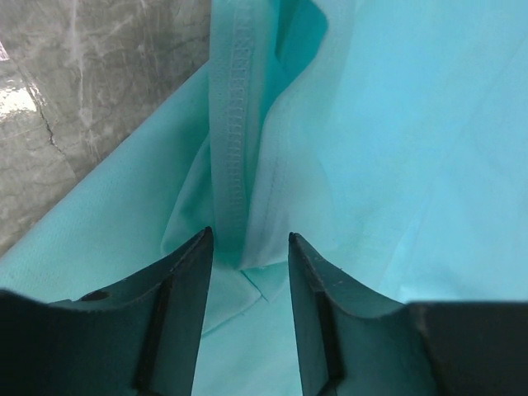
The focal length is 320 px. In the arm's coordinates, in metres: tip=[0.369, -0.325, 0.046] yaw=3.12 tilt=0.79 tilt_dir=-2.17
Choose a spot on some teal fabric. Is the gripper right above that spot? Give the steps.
Teal fabric: at (355, 125)
Spot straight below the gripper: (244, 234)
Error right in the picture: about 0.084 m
Error up in the picture: about 0.051 m
Picture right, in the arm's axes = (cos(yaw), sin(yaw)) = (cos(3.12), sin(3.12)) = (-1.000, 0.022)
Picture up, in the arm's axes = (-sin(yaw), cos(yaw)) = (-0.022, -1.000)
Move = error right * picture right + error up * picture up = 0.084 * (-1.000, 0.022) + 0.051 * (-0.022, -1.000) = (-0.085, -0.049) m
New position = tip + move = (0.369, -0.325) + (-0.085, -0.049) = (0.284, -0.374) m
Length of the move = sqrt((-0.085)^2 + (-0.049)^2) = 0.098 m
Lined up (within 0.02 m)? 0.098 >= 0.02, so no
